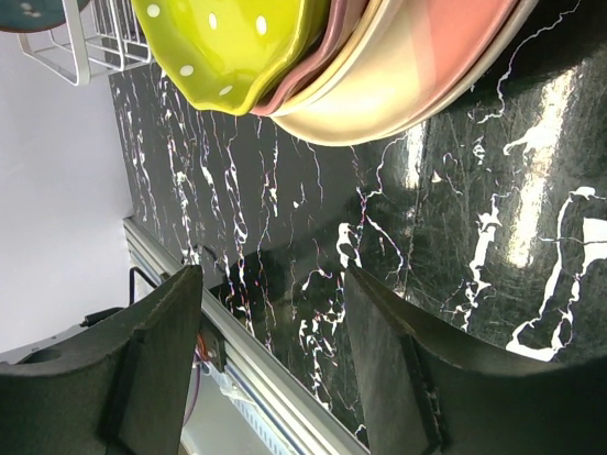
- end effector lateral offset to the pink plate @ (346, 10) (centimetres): right by 2.4
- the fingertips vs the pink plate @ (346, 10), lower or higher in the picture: lower
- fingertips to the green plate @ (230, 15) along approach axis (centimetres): 10.9
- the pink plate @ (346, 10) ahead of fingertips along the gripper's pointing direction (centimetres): 5.5
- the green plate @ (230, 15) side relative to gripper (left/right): left
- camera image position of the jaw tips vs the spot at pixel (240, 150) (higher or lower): lower
